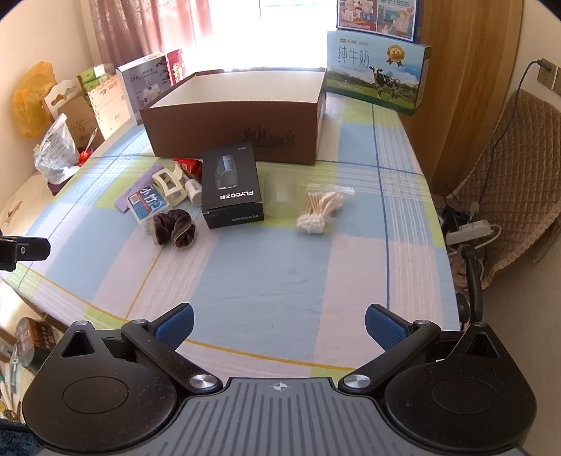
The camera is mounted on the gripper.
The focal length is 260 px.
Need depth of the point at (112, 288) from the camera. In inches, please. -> The z-distance from the camera to the point at (112, 288) is 11.9 inches.
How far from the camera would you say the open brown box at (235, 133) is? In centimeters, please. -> In camera coordinates, the open brown box at (235, 133) has a depth of 42.9 centimeters.
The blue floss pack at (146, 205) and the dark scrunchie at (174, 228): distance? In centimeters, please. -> The actual distance between the blue floss pack at (146, 205) and the dark scrunchie at (174, 228) is close to 8.4 centimeters.
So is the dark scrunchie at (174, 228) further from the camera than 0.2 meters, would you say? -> yes
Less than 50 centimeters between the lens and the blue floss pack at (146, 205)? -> yes
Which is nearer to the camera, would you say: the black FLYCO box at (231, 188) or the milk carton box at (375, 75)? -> In this photo, of the black FLYCO box at (231, 188) and the milk carton box at (375, 75), the one closer to the camera is the black FLYCO box.
